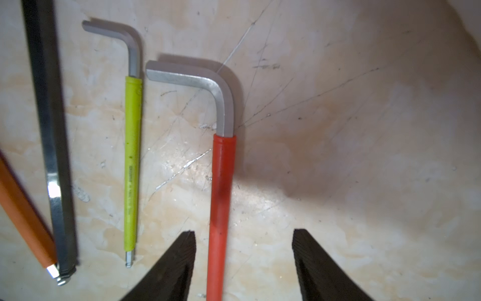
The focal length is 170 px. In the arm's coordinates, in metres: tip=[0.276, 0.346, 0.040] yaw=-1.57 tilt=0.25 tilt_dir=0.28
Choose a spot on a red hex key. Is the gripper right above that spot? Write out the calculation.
Red hex key: pixel (221, 195)
Spot straight below the gripper: (244, 214)
Error right in the picture ≈ -0.015 m
Error up in the picture ≈ 0.018 m
Picture right, in the arm's axes = (cos(yaw), sin(yaw)) = (cos(-1.57), sin(-1.57)) = (0.001, -1.000)
Picture up, in the arm's axes = (-sin(yaw), cos(yaw)) = (1.000, 0.001)
Move = error right * picture right + error up * picture up = -0.015 * (0.001, -1.000) + 0.018 * (1.000, 0.001) = (0.018, 0.015) m
Goal = tip + move = (0.276, 0.346) + (0.018, 0.015) = (0.294, 0.361) m
Length of the move = sqrt(0.018^2 + 0.015^2) = 0.023 m
Lined up (within 0.02 m)? 0.023 >= 0.02, so no
